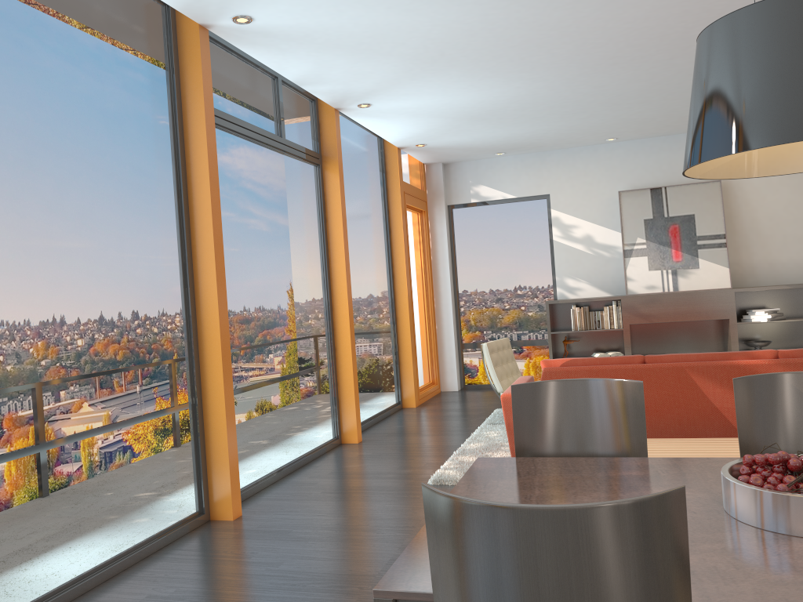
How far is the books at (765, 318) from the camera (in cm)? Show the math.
Opposite edges: (741, 319), (784, 317)
Real size ~ 50.2 cm
Size in the image = sqrt((784 - 741)**2 + (319 - 317)**2) = 43 px
Focal length ~ 700 px
Depth = focal length * real size / size in the image = 700 * 50.2 / 43 = 817.2 cm
